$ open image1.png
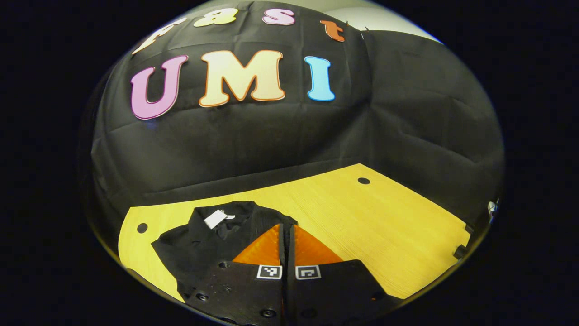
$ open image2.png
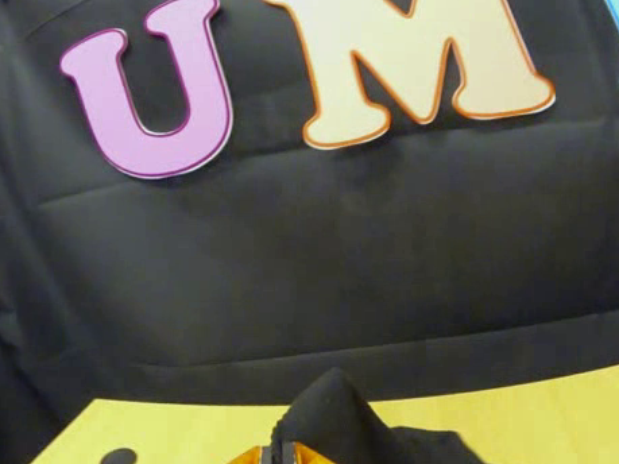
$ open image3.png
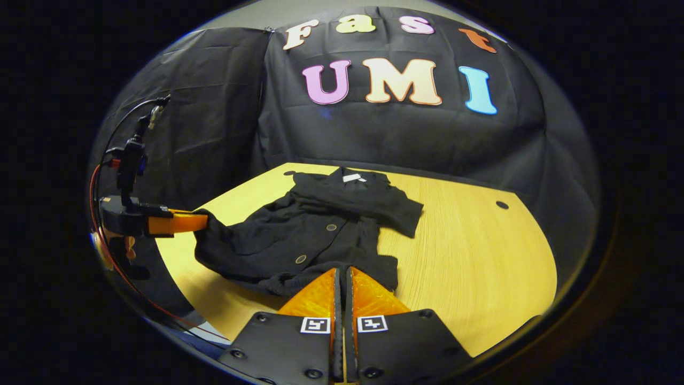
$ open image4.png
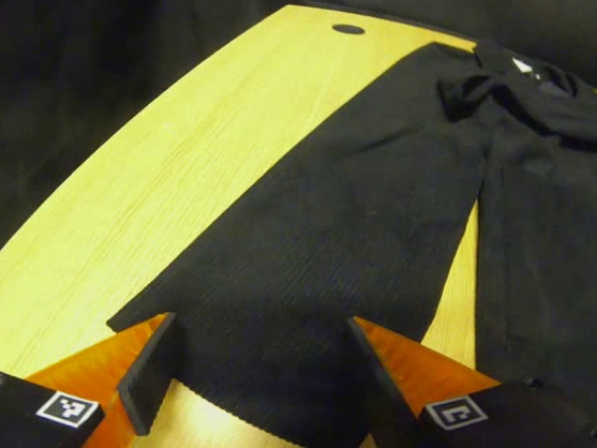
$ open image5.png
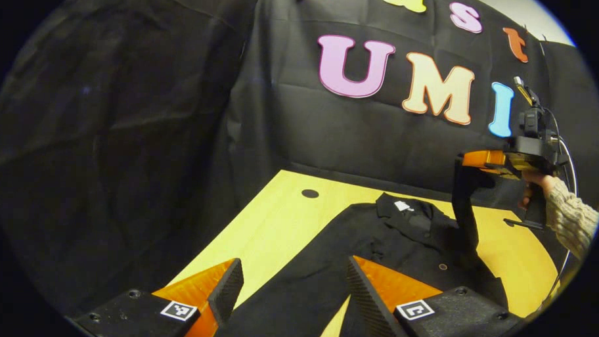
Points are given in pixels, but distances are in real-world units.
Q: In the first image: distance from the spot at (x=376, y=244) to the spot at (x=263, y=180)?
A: 52.9 centimetres
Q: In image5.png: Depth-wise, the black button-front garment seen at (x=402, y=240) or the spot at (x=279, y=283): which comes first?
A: The spot at (x=279, y=283)
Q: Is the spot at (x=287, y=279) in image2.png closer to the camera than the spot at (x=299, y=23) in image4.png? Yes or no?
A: No
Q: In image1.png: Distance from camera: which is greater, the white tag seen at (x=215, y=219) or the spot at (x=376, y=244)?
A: The white tag seen at (x=215, y=219)
